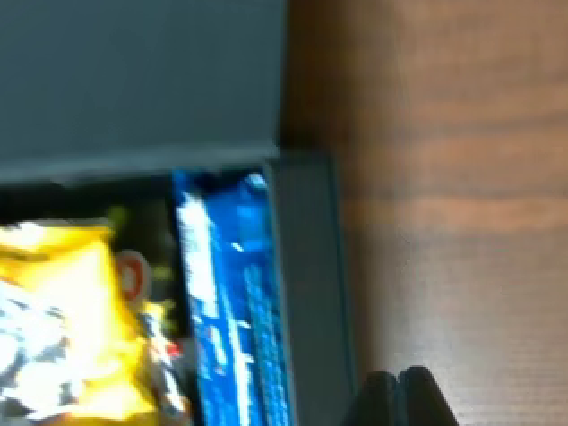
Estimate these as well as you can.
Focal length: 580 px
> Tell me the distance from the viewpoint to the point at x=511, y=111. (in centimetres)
Roughly 23.7 centimeters.
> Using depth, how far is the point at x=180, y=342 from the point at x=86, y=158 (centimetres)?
Roughly 10.1 centimeters.
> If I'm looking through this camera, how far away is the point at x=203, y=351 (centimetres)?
Roughly 25.3 centimeters.
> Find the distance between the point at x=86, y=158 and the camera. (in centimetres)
Roughly 20.7 centimeters.
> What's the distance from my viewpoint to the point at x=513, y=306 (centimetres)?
Roughly 24.6 centimeters.
